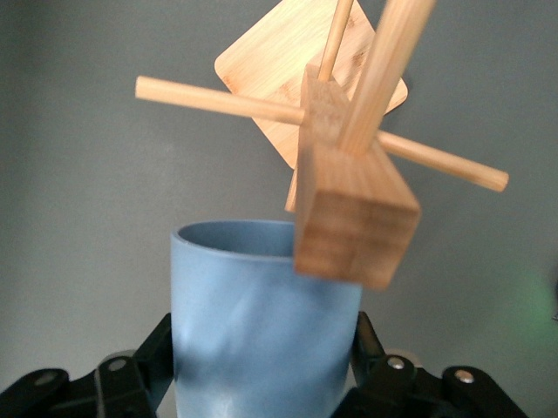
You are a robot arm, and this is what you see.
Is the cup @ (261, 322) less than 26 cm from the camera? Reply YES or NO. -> YES
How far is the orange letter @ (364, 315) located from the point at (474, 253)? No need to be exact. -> I'd need a view that shows the orange letter, and this one doesn't.
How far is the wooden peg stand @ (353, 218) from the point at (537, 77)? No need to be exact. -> About 42 cm apart.
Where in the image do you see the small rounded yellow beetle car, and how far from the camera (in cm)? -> I can't see the small rounded yellow beetle car here.
